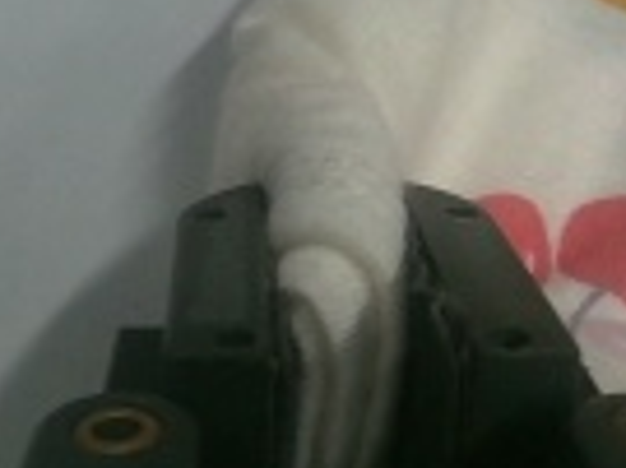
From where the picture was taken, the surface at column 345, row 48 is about 0.10 m away.
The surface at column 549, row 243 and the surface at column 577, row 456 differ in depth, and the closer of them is the surface at column 577, row 456.
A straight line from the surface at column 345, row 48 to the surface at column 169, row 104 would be 0.03 m long.
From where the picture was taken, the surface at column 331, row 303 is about 0.08 m away.
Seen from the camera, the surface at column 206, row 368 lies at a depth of 0.07 m.
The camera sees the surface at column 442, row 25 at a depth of 0.11 m.
